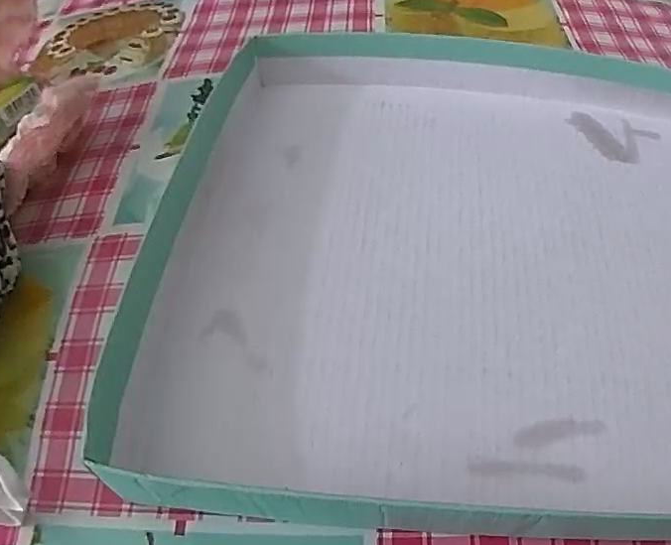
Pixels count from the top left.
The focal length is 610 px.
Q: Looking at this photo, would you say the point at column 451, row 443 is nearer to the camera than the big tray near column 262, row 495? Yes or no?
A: no
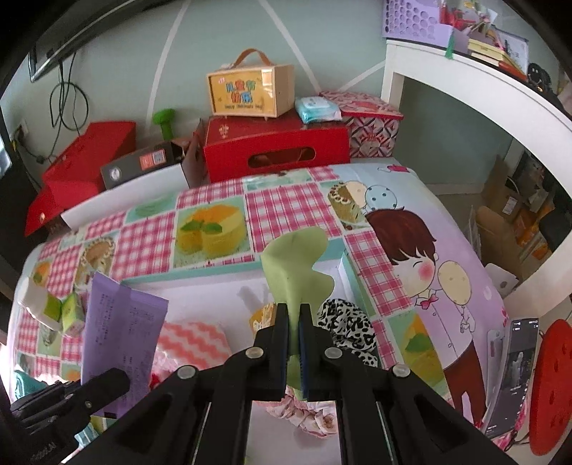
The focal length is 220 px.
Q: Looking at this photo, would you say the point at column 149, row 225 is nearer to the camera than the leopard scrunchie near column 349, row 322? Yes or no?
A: no
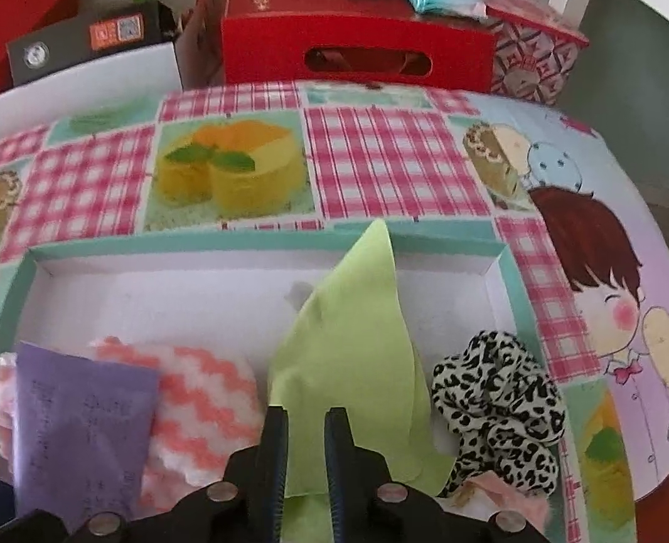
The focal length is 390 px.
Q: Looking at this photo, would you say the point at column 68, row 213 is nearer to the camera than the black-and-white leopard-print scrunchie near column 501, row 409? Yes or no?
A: no
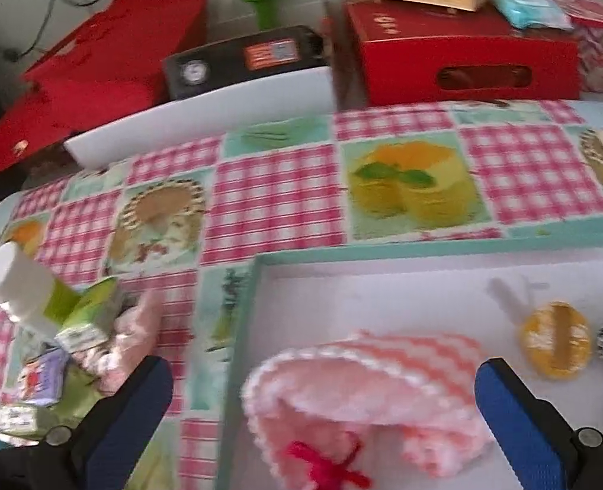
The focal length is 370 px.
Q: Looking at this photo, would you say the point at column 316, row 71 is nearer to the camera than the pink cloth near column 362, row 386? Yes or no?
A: no
